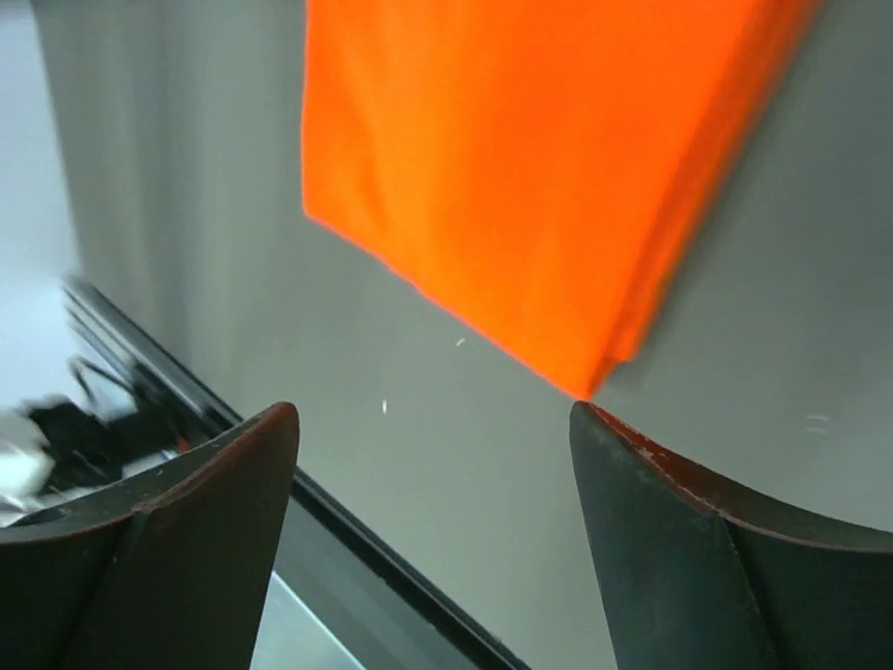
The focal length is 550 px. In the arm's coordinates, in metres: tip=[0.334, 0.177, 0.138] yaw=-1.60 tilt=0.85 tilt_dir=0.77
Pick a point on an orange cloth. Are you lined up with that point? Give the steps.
Orange cloth: pixel (528, 154)
Spot straight below the gripper: (596, 327)
Offset right in the picture ≈ -0.038 m
Offset up in the picture ≈ 0.068 m
Picture right, in the arm's axes = (cos(yaw), sin(yaw)) = (cos(-1.60), sin(-1.60)) = (-0.029, -1.000)
Picture up, in the arm's axes = (-sin(yaw), cos(yaw)) = (1.000, -0.029)
Move = offset right × picture right + offset up × picture up = -0.038 × (-0.029, -1.000) + 0.068 × (1.000, -0.029) = (0.069, 0.036) m
Goal = tip + move = (0.334, 0.177) + (0.069, 0.036) = (0.403, 0.213) m
Distance to move = √(0.069² + 0.036²) = 0.078 m
Lined up (within 0.02 m)? 0.078 ≥ 0.02, so no
